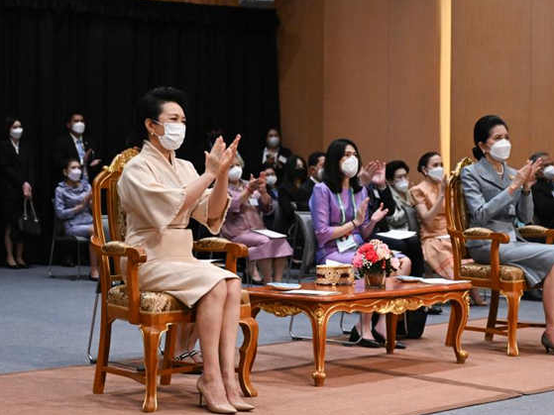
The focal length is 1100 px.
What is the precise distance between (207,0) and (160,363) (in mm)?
8009

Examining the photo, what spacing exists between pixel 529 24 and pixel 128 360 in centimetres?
581

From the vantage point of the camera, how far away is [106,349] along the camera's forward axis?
4497 millimetres

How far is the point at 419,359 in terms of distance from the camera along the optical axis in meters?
5.42

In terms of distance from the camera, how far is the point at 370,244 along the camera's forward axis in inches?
204

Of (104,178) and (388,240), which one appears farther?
(388,240)

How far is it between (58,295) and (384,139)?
428 cm

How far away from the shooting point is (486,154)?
589 centimetres

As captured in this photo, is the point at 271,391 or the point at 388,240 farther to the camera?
the point at 388,240

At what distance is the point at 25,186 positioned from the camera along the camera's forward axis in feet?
33.4

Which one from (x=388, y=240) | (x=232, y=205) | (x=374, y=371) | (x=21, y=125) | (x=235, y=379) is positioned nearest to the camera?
(x=235, y=379)

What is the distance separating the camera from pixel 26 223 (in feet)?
32.7

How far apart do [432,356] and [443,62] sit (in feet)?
19.1

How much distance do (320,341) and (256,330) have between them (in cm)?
37

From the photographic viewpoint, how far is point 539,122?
9653 millimetres

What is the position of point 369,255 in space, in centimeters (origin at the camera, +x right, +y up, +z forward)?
(43, -22, 510)

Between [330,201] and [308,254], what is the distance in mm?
591

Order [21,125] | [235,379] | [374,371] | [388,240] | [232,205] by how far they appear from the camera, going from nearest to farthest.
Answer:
[235,379] < [374,371] < [388,240] < [232,205] < [21,125]

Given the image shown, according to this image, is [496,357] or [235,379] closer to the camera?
[235,379]

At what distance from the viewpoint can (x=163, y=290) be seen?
4228 mm

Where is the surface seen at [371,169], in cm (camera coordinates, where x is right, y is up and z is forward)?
(53, 21, 619)

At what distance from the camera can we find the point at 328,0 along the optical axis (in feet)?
38.1

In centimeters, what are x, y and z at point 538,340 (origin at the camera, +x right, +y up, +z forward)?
(145, -74, 607)
